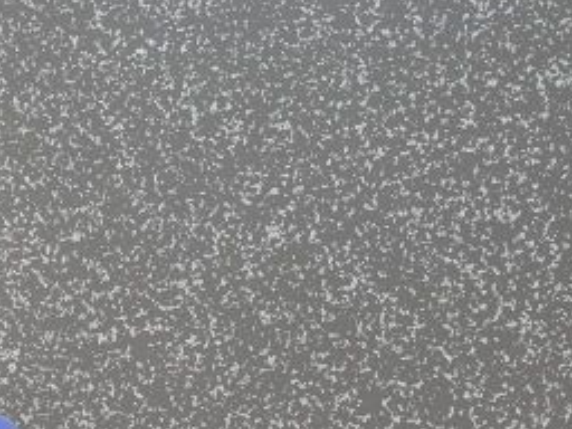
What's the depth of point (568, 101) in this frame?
37.2 cm

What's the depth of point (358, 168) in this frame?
36.0 cm

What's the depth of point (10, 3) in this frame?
36.5 cm

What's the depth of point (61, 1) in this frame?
36.6 cm

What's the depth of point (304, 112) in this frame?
36.3 cm

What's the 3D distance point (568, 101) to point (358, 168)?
8.7 cm

